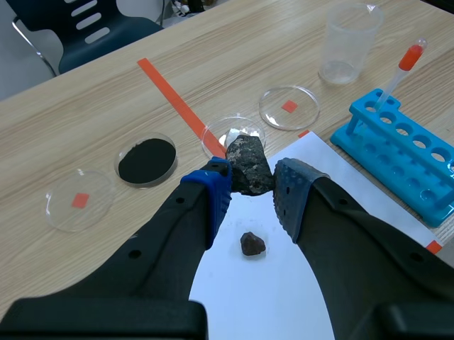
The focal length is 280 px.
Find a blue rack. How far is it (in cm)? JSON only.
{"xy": [418, 180], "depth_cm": 33.0}
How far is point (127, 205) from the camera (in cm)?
35.8
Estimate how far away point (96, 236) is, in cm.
33.9
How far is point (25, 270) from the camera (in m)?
0.322
